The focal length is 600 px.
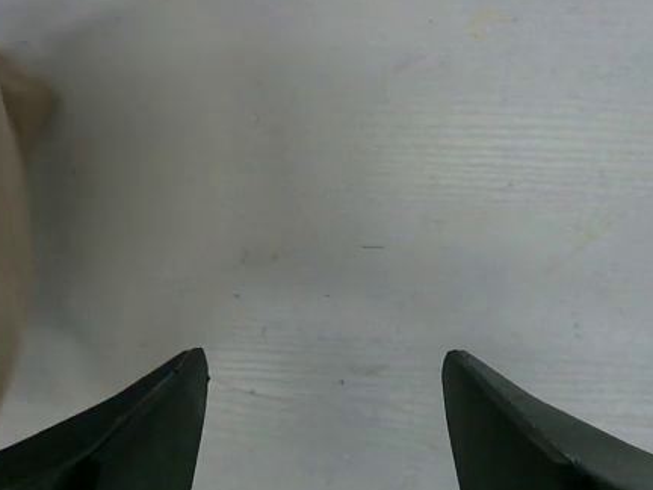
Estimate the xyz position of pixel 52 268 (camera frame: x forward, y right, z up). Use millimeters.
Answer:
(315, -145, -13)

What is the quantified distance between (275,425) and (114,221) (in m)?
0.132

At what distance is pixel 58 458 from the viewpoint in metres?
0.079

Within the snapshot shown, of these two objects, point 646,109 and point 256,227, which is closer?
point 646,109

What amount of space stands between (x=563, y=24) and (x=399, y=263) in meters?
0.122

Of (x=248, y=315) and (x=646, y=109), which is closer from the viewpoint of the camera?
(x=646, y=109)

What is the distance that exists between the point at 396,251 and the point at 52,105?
0.192 metres

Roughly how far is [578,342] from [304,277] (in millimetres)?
128

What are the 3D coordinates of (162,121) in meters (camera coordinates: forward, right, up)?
(0.298, -0.081, 0.060)

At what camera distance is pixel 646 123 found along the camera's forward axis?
0.251 metres

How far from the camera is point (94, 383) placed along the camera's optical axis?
0.312m

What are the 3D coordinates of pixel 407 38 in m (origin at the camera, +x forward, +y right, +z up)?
(0.271, 0.036, 0.091)

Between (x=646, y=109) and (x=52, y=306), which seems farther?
(x=52, y=306)

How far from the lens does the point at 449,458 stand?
27.4cm

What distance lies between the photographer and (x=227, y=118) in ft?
0.953

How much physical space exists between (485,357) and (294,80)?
0.155 m

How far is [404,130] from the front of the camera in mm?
272

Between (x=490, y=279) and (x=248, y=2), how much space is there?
0.170m

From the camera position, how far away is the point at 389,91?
0.896ft

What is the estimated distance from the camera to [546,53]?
25.8cm

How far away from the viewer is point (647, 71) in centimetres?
25.0
